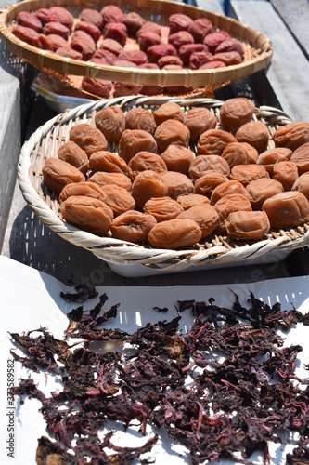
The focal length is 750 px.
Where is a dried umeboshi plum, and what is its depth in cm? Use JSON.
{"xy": [174, 233], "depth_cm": 51.6}
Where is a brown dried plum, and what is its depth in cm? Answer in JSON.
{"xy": [87, 214], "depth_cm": 51.5}
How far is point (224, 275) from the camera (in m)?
0.575
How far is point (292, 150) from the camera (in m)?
0.621
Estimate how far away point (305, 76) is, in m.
0.770
